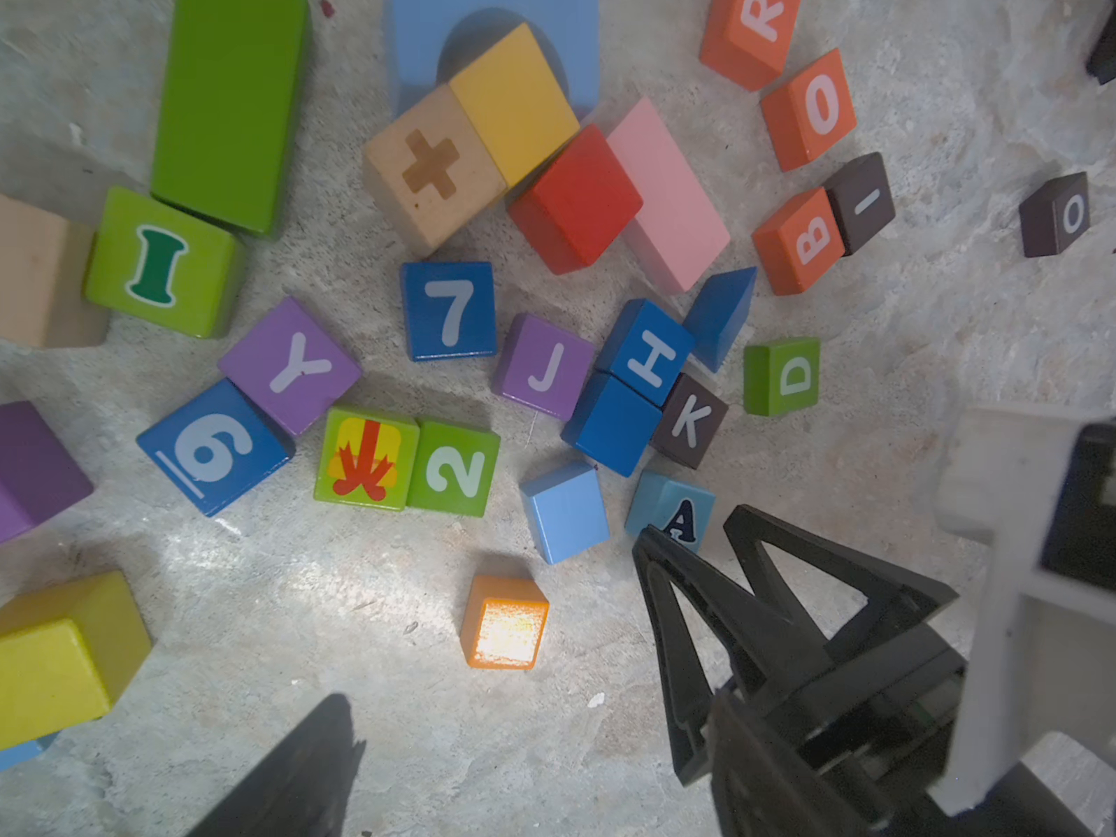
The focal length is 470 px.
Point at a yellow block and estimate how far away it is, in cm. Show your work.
Pixel: (38, 671)
Edge pixels: (22, 595), (70, 726)
Span in the image = sqrt((70 - 22)**2 + (726 - 595)**2) = 140 px
Real span ~ 3.9 cm
Distance from the camera = focal length * real span / span in the image = 470 * 3.9 / 140 = 13.1 cm
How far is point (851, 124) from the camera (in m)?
0.193
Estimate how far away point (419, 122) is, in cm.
12.7
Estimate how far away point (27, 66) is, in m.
0.120
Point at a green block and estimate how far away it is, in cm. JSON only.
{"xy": [239, 42], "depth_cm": 12.2}
